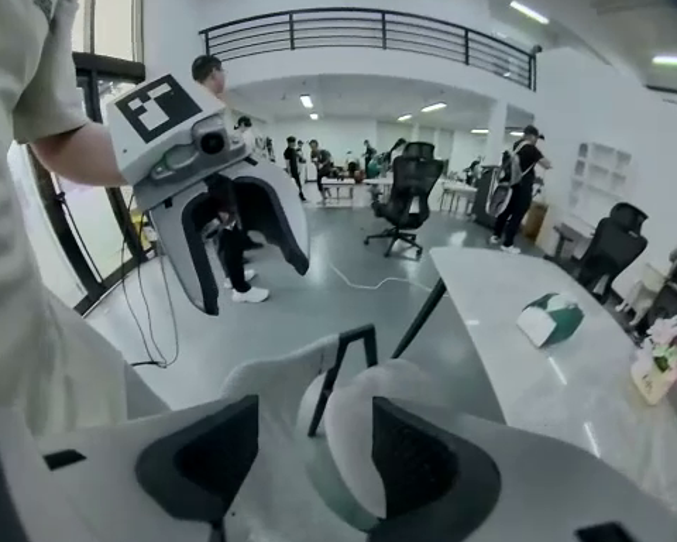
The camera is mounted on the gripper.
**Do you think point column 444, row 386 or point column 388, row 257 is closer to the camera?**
point column 444, row 386

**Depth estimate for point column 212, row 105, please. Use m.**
0.13 metres

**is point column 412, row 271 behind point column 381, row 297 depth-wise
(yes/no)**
yes

